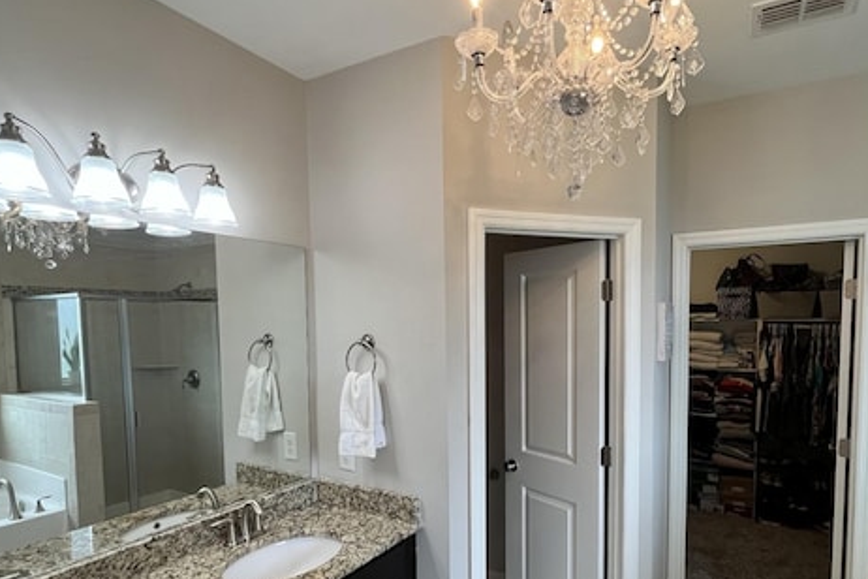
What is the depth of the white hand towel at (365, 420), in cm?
193.8
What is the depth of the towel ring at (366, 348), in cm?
202.1
